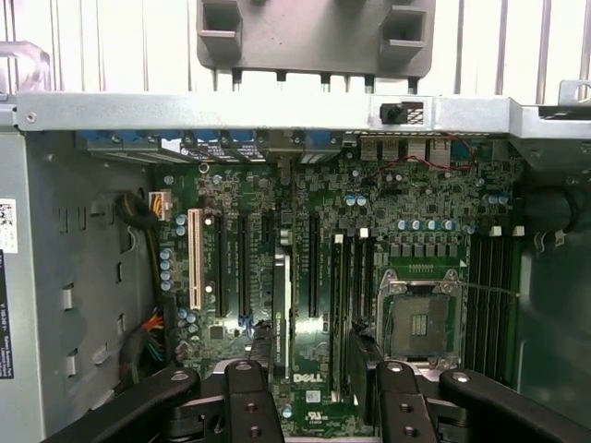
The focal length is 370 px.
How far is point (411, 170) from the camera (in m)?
0.32
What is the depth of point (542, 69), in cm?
32.9
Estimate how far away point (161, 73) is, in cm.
32.4
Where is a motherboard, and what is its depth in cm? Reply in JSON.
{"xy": [312, 251], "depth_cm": 31.9}
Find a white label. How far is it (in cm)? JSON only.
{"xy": [312, 396], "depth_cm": 33.3}
